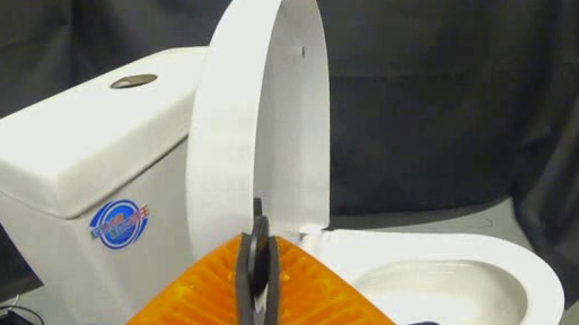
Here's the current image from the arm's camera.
Prompt: Guess how far the spot at pixel [22, 103] is from the lens. (in cm) A rough figure will do. Write numbers in words.
Response: Eighty-two centimetres.

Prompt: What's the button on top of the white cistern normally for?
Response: flushing the toilet

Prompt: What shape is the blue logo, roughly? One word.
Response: oval

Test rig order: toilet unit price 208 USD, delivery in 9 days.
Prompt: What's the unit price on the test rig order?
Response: 208 USD

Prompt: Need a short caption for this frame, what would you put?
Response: Gripper at a toilet with lid up

